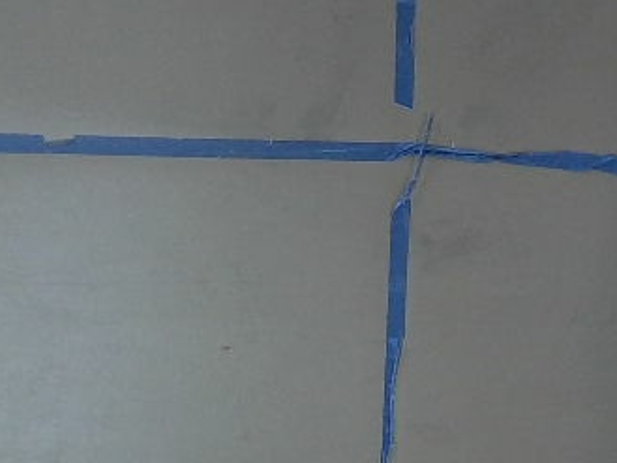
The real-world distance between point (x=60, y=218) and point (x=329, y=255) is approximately 14.5 cm.
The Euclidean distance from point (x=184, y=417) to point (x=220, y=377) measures 3.1 cm.
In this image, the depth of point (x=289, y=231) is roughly 47.0 cm.
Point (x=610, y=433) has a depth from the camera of 47.3 cm.
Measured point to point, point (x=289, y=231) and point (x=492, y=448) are 16.6 cm apart.
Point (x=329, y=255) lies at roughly 47.0 cm from the camera.
